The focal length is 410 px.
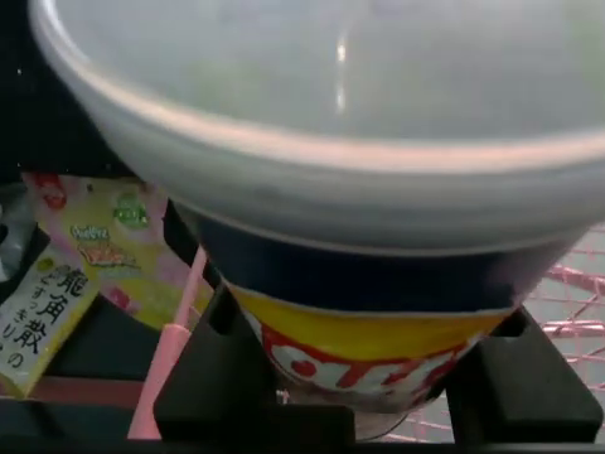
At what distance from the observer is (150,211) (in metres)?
0.346

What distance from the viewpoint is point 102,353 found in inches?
19.50

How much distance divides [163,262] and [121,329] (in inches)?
7.31

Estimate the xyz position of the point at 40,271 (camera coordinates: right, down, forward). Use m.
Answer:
(-0.344, 0.059, 0.558)

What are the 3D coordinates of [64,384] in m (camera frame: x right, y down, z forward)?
(-0.276, 0.183, 0.492)

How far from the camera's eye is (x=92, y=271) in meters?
0.433

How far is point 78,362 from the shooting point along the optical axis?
0.496m

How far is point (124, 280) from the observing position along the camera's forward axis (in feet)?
1.386

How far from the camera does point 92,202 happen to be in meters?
0.377

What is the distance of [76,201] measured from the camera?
38.6cm

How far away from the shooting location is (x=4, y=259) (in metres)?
0.583

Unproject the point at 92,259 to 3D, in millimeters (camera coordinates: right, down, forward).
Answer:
(-208, 32, 420)

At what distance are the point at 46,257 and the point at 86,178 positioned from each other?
0.263m

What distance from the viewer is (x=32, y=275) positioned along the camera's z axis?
0.558 meters
